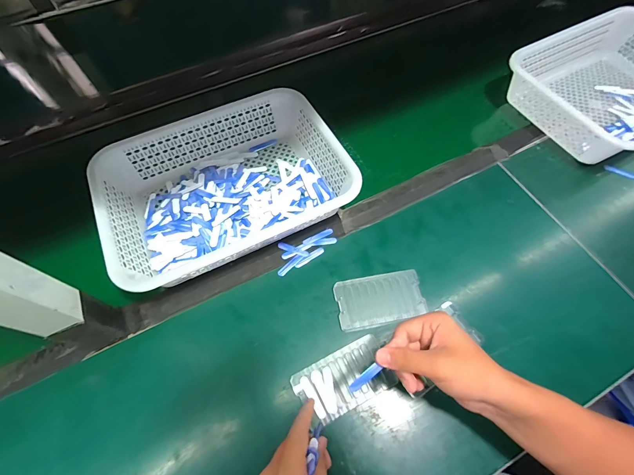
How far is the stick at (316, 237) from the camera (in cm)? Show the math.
Endpoints: (303, 244), (333, 230)
Physical size ≈ 5.2 cm
Size in the image = √((333 - 303)² + (244 - 230)²) = 33 px
Focal length ≈ 310 px
Depth = focal length · physical size / size in the image = 310 · 5.2 / 33 = 48.8 cm
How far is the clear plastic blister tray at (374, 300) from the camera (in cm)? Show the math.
Endpoints: (339, 316), (425, 300)
Physical size ≈ 12.5 cm
Size in the image = √((425 - 339)² + (316 - 300)²) = 87 px
Depth = focal length · physical size / size in the image = 310 · 12.5 / 87 = 44.5 cm
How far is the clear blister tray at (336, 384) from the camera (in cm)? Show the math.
Endpoints: (293, 392), (385, 340)
Physical size ≈ 13.4 cm
Size in the image = √((385 - 293)² + (392 - 340)²) = 106 px
Depth = focal length · physical size / size in the image = 310 · 13.4 / 106 = 39.2 cm
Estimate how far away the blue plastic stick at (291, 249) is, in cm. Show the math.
Endpoints: (282, 256), (308, 253)
Physical size ≈ 4.1 cm
Size in the image = √((308 - 282)² + (256 - 253)²) = 26 px
Depth = focal length · physical size / size in the image = 310 · 4.1 / 26 = 48.9 cm
